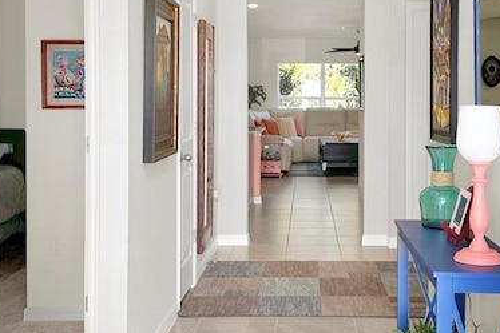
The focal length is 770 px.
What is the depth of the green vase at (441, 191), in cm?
312.7
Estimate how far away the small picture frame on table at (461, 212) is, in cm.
278.5
